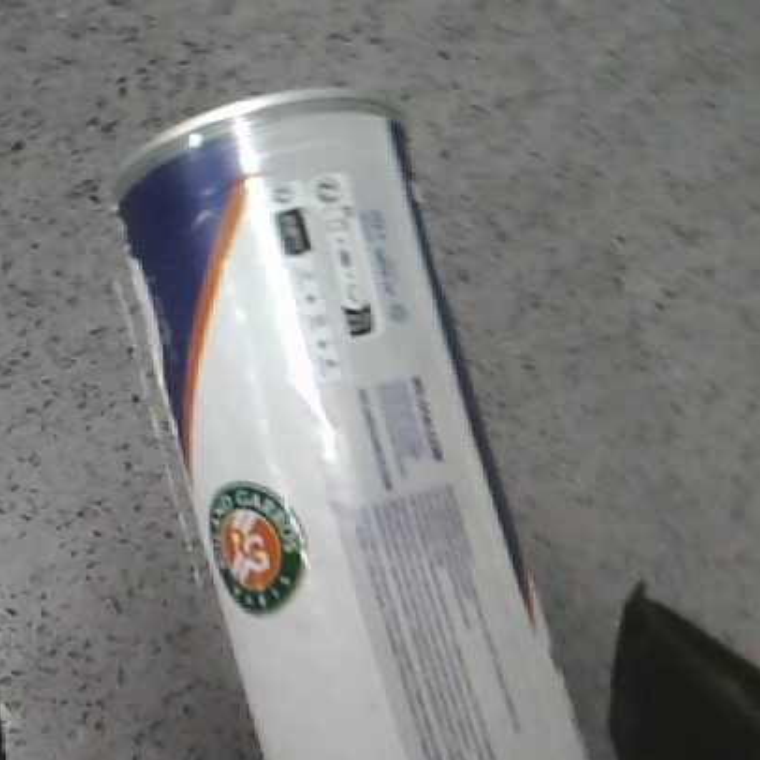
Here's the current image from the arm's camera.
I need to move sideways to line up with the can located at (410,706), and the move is 21 mm to the right.
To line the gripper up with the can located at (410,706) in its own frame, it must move 48 mm down.
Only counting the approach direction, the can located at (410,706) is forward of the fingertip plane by 58 mm.
